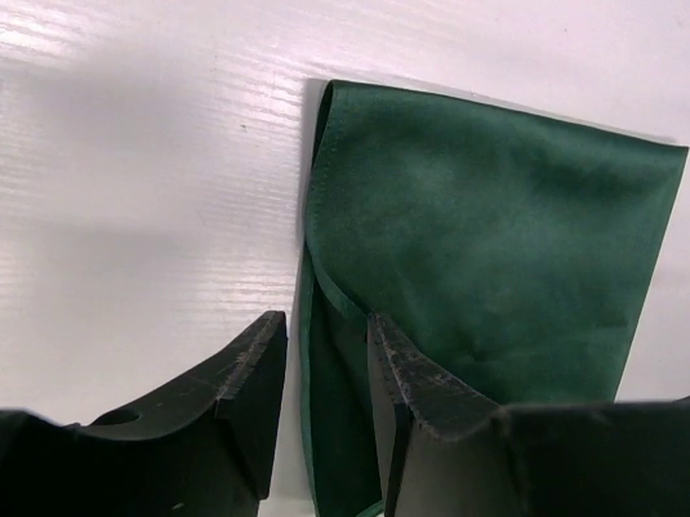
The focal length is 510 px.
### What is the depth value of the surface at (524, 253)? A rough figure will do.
12 inches, roughly.

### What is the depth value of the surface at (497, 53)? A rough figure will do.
10 inches, roughly.

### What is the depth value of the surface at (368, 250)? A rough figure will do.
10 inches, roughly.

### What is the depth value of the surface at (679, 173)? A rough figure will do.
13 inches, roughly.

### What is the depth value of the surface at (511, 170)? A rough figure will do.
11 inches, roughly.

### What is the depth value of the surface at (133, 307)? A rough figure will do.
9 inches, roughly.

